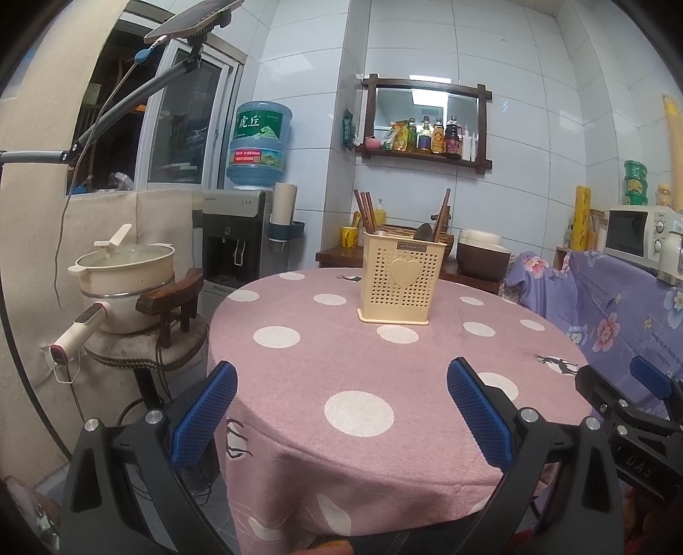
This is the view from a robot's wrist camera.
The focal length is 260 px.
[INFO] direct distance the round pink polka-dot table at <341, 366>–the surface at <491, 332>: 33.2 centimetres.
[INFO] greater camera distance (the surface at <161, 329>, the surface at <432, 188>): The surface at <432, 188>.
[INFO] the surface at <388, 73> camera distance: 121.8 centimetres.
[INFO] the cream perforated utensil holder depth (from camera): 44.6 centimetres.
